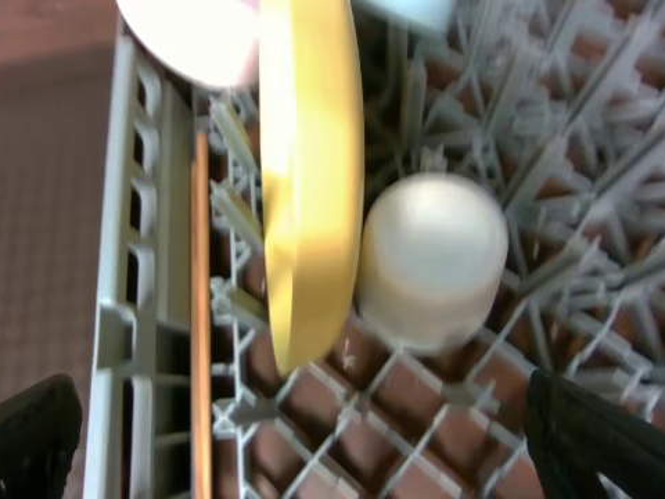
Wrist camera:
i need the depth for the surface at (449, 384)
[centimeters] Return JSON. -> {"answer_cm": 26.7}
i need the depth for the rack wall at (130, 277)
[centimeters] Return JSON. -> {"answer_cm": 22.8}
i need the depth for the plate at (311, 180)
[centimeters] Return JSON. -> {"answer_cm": 12.2}
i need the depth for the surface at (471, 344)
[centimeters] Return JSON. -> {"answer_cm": 27.1}
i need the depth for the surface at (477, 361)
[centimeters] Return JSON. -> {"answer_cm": 26.8}
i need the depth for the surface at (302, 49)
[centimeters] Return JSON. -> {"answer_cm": 11.9}
